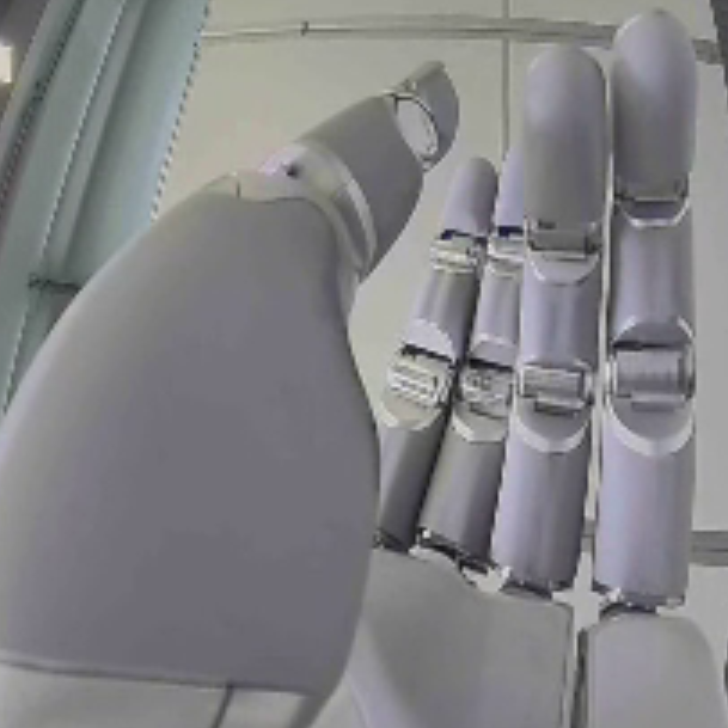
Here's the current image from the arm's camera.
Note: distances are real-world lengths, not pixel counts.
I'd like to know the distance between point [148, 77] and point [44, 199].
~0.54 m

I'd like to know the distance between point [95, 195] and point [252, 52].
~0.81 m

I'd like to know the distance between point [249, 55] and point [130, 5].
~0.94 m

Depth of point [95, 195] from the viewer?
~1.55 m

